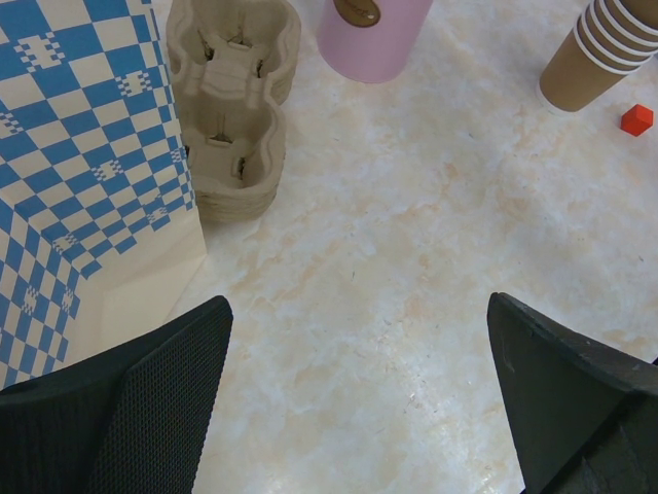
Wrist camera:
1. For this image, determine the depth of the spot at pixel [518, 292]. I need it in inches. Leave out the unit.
16.9
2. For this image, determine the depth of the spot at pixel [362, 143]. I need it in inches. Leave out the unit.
18.1
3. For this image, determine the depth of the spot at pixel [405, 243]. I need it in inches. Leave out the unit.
16.8
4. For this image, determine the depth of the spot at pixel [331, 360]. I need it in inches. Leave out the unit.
14.6
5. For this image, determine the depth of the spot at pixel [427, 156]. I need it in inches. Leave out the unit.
18.5
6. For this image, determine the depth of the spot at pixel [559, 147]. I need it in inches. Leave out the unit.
20.2
